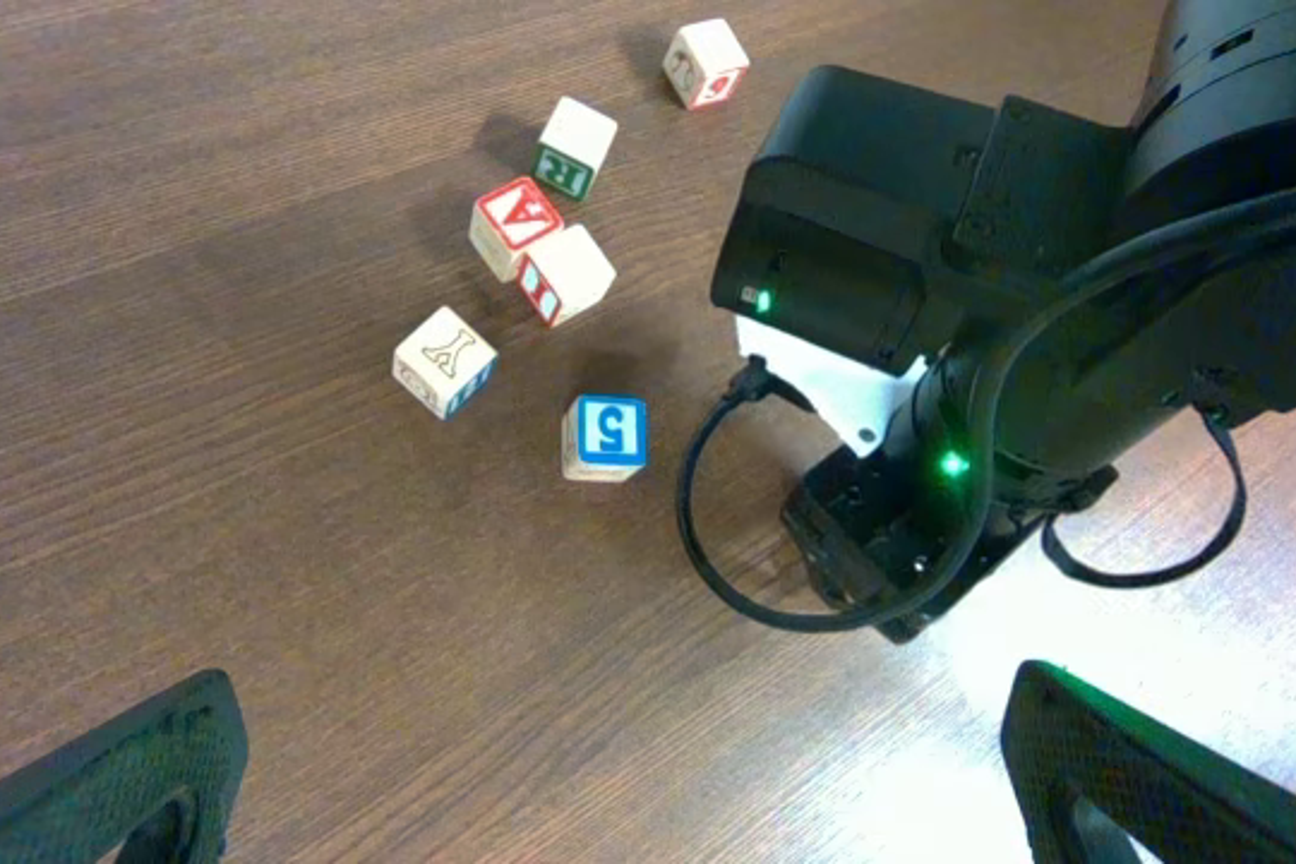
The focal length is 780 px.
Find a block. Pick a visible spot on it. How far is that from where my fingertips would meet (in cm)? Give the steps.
Where the fingertips would meet: pixel (620, 709), depth ≈ 9.5 cm
Block: pixel (442, 358), depth ≈ 31.8 cm
Ahead = object depth − fingertip depth = 31.8 − 9.5 = 22.3 cm
Right of the fingertips ≈ -7.5 cm
Down from the fingertips ≈ -6.4 cm
Distance = √(ahead² + right² + down²) = √(22.3² + (-7.5)² + (-6.4)²) = 24.4 cm
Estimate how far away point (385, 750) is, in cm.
30.0
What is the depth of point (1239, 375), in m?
0.143
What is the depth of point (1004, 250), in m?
0.173
